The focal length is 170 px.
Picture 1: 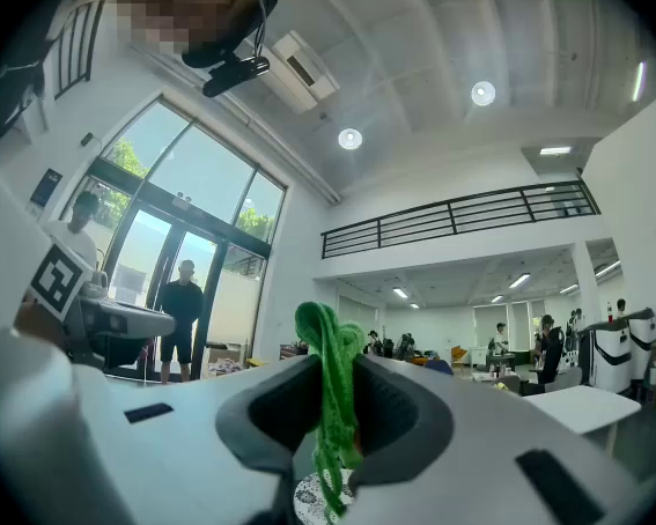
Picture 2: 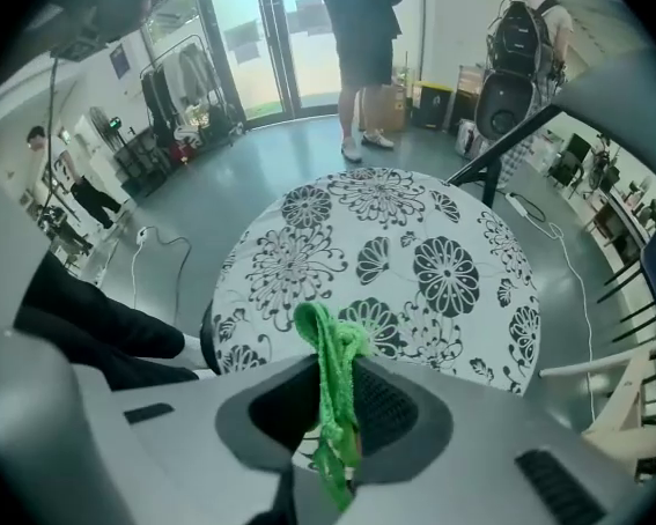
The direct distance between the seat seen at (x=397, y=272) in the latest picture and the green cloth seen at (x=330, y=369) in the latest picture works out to 13 centimetres.
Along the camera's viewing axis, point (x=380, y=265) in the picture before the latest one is 325 centimetres out.
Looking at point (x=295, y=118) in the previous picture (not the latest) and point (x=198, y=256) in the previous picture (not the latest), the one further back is point (x=295, y=118) in the previous picture (not the latest).
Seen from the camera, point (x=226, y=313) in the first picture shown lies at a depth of 279 centimetres.
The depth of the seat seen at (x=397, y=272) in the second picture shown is 19 centimetres.
